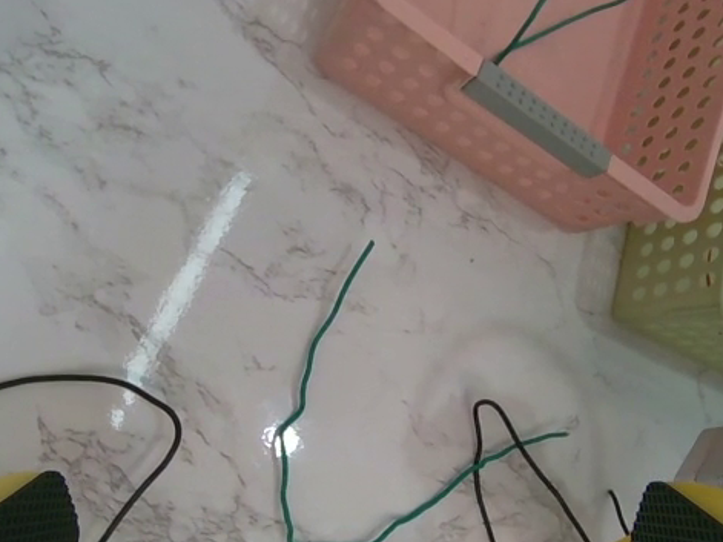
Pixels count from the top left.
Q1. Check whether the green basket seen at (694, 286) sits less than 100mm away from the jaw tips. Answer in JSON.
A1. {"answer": false}

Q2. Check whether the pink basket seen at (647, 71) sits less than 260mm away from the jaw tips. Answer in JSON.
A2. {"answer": false}

